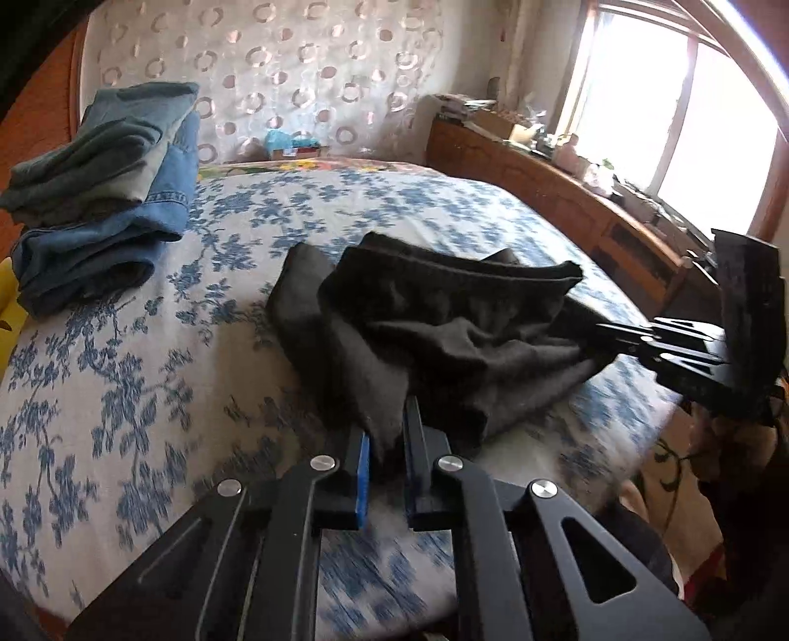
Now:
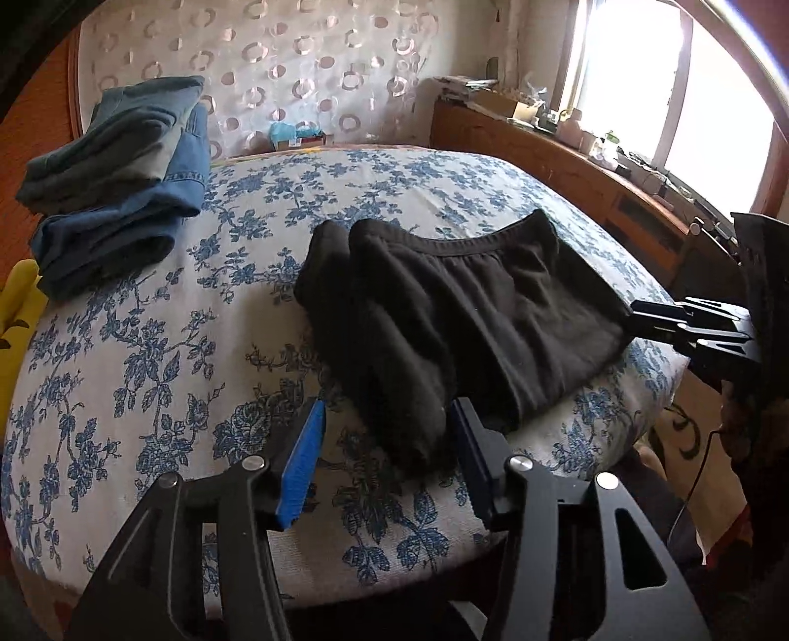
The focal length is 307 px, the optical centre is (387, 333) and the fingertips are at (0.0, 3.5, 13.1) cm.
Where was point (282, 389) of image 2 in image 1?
[260, 447]
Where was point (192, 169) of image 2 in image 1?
[176, 189]
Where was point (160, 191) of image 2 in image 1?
[141, 214]
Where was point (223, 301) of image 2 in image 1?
[201, 342]
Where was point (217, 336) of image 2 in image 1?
[194, 379]
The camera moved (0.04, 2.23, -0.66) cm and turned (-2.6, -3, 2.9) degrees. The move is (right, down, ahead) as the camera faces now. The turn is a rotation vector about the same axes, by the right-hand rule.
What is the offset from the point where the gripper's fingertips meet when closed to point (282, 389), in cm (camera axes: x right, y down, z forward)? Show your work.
Same point in image 1: (260, 447)
Lens distortion: too large to triangulate
Estimated depth ≈ 13.6 cm
Right of the camera ≈ -4.9 cm
Down from the camera ≈ 2.6 cm
Offset = (right, down, depth) − fingertips = (-4.9, 2.6, 13.6) − (0.0, 3.5, 13.1) = (-4.9, -0.9, 0.5) cm
Between the fingers? maybe
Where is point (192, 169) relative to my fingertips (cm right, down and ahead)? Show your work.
Same point in image 1: (176, 189)
Lens distortion: too large to triangulate
Estimated depth ≈ 17.9 cm
Right of the camera ≈ -15.4 cm
Down from the camera ≈ -12.9 cm
Offset = (right, down, depth) − fingertips = (-15.4, -12.9, 17.9) − (0.0, 3.5, 13.1) = (-15.4, -16.4, 4.8) cm
Between the fingers? no
